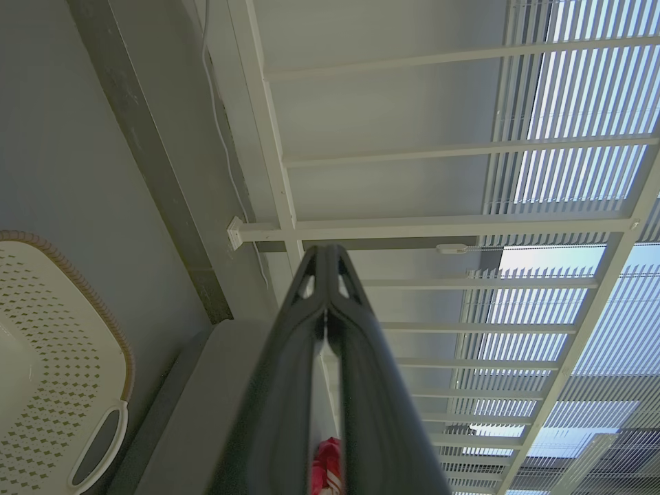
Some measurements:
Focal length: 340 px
- What's the distance from my viewpoint to pixel (604, 293) (metres)?
- 0.92 m
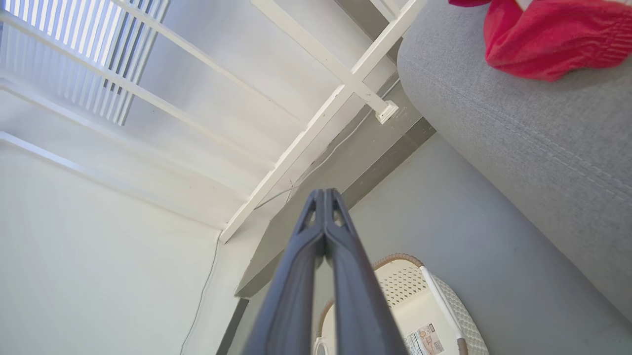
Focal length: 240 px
- What's the distance from my viewpoint to pixel (544, 185) (metres)?
- 0.19 m
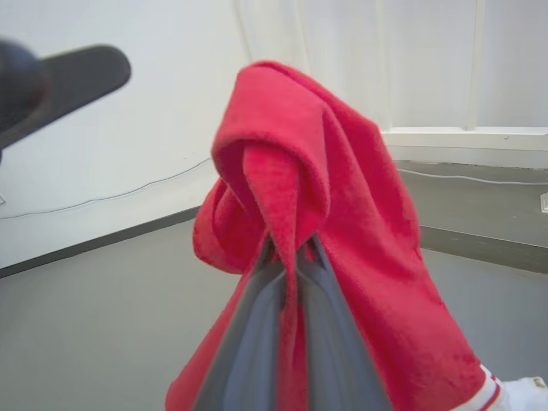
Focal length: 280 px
- What's the distance from my viewpoint to pixel (519, 47) (metres)?
- 0.66 m
